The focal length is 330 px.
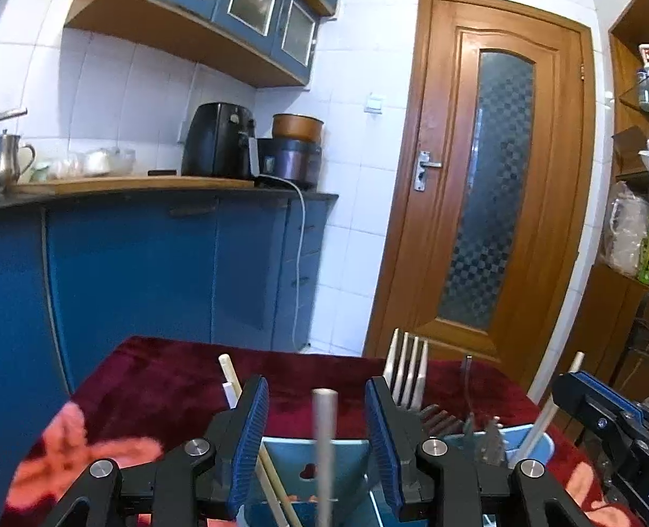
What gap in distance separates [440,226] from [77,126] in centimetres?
143.9

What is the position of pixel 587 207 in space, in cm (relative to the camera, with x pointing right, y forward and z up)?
(113.6, 107.9, 28.0)

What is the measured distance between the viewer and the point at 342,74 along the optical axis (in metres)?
1.40

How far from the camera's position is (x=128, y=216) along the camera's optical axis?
55.6 centimetres

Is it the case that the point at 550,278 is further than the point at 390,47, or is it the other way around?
the point at 390,47

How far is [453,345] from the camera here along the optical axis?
1.41 metres

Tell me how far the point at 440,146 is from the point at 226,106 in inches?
34.57

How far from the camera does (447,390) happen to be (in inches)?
15.51

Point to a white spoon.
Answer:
(325,462)

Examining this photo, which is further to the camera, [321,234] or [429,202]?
[321,234]

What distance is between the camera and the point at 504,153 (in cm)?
120.9

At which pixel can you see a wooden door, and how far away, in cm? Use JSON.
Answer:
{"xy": [482, 191], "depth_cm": 127.5}

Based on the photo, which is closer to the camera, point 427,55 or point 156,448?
point 156,448

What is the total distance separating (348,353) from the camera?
1.63 metres

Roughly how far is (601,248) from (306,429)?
4.345 feet

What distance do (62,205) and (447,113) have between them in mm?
1398

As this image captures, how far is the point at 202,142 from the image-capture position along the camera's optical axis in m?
1.04

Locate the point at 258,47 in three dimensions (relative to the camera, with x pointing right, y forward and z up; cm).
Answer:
(-24.0, 103.8, 82.6)

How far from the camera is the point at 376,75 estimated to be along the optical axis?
1343 mm
